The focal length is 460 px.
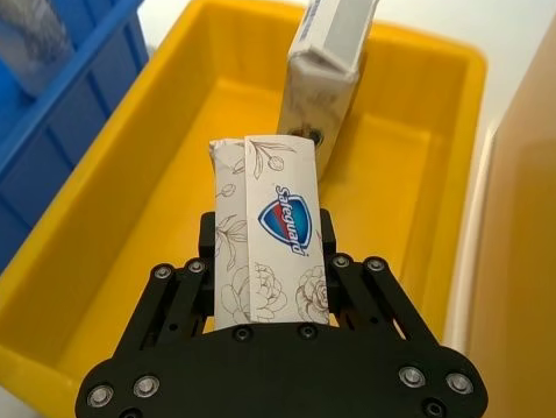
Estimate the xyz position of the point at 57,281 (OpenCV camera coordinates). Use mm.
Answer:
(-104, 34, 211)

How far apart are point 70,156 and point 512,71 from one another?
12.65 inches

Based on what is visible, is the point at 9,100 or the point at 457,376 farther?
the point at 9,100

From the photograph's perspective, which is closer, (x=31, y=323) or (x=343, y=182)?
(x=31, y=323)

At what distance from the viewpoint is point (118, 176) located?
238 mm

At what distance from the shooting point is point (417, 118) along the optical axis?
0.30 meters

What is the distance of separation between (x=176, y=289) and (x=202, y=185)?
5.70 inches

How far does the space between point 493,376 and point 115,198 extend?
0.641ft

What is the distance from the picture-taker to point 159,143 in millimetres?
274

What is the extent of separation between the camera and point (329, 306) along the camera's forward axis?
15.8cm

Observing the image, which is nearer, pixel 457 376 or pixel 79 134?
pixel 457 376

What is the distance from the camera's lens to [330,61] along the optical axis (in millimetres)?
198

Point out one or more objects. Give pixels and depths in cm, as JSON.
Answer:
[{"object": "whitish carton", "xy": [270, 234], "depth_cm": 15.4}]

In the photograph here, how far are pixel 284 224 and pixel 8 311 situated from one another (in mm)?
123

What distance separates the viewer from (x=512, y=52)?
357 mm

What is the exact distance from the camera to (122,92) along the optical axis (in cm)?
31.0

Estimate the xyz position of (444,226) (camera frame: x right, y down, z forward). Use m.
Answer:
(0.072, 0.007, 0.203)

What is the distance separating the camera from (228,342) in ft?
0.39
